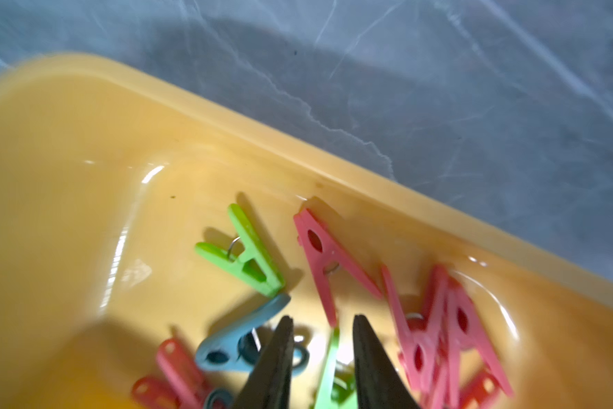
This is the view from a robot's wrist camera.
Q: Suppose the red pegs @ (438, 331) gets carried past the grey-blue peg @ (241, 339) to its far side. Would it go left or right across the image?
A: left
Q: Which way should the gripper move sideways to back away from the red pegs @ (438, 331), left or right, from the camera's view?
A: left
